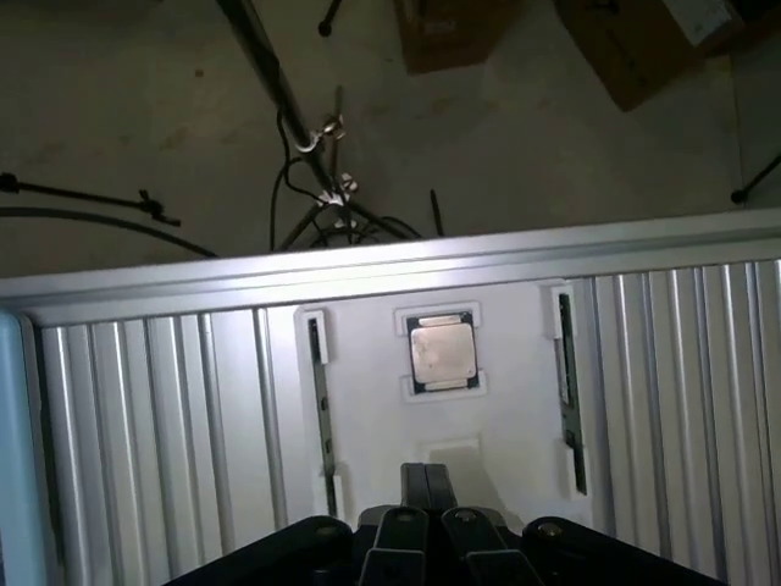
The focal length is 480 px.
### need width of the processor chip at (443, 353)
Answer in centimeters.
Roughly 4.2 cm.

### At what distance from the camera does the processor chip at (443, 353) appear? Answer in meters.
Roughly 0.317 m from the viewpoint.

